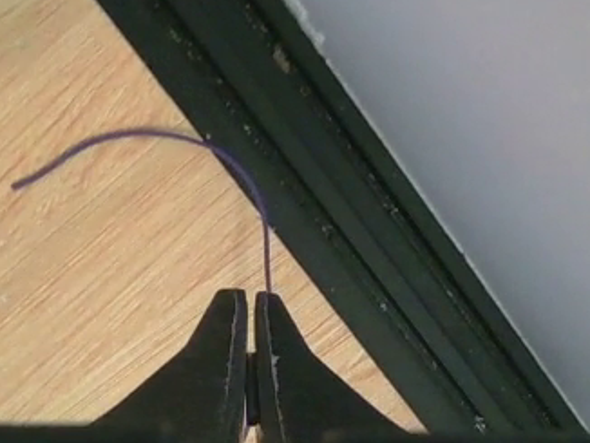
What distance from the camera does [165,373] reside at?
9.5 cm

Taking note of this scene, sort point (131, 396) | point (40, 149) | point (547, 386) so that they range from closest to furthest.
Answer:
1. point (131, 396)
2. point (40, 149)
3. point (547, 386)

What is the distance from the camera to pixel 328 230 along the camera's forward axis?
299mm

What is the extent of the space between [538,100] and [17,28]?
180 millimetres

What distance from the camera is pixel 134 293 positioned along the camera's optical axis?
266mm

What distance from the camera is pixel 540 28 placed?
0.21 metres

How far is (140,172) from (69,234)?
0.113 feet

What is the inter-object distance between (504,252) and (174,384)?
262 millimetres

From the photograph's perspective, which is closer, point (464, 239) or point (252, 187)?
point (252, 187)

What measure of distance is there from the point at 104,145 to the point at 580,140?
0.17 meters

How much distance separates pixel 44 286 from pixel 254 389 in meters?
0.18

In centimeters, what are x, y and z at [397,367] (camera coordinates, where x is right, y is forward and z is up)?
(4.3, 31.5, -6.4)

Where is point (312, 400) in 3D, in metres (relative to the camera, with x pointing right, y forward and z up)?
(0.001, 0.086, -0.022)

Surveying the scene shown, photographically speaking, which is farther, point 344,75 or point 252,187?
point 344,75

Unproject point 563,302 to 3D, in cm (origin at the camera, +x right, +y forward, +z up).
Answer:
(11.8, 31.9, -3.6)

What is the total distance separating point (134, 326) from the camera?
0.876 ft

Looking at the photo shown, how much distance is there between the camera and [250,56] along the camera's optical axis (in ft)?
0.98

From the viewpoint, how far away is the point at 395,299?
0.32 metres

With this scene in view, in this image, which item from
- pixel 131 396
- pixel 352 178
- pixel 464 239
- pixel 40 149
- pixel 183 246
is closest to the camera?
pixel 131 396

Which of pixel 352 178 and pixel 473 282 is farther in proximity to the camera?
pixel 473 282

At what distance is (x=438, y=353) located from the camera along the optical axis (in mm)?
332

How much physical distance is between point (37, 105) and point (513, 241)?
0.20 m

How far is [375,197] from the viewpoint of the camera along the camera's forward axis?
0.33m
